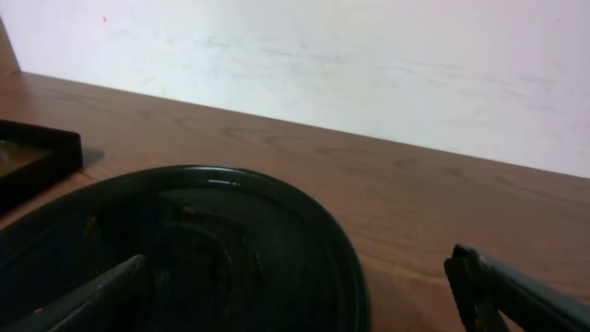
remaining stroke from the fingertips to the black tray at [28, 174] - 25.3 cm
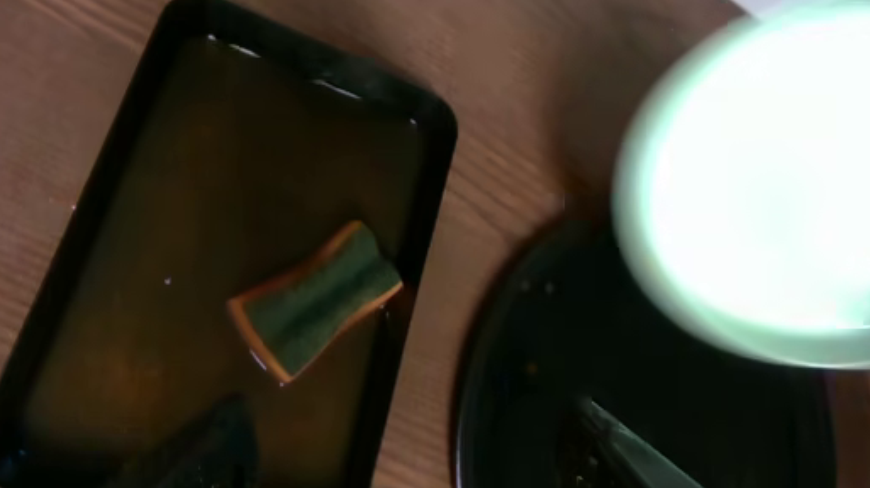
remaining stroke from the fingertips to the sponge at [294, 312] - 19.4 cm
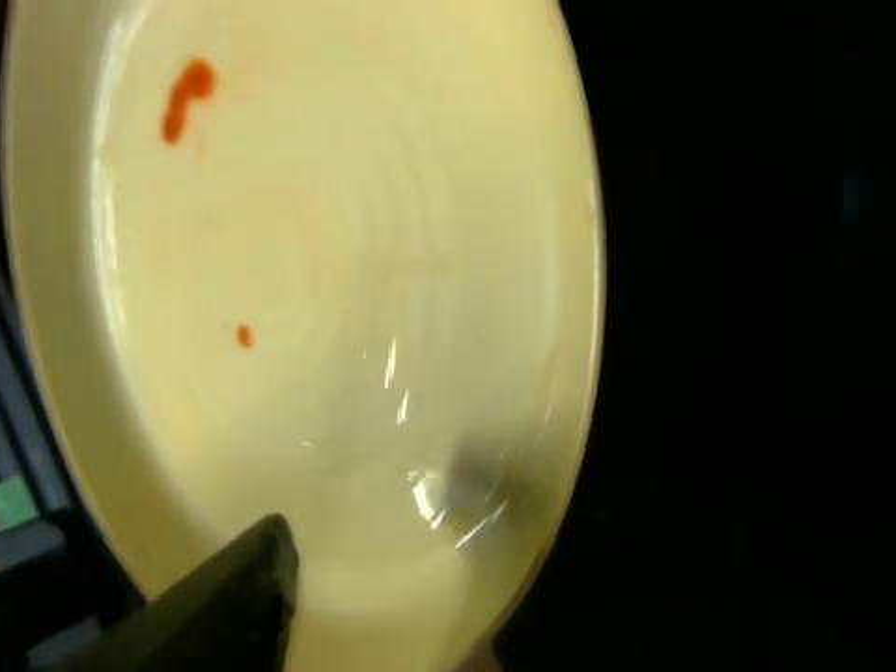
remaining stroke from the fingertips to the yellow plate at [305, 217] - 5.6 cm
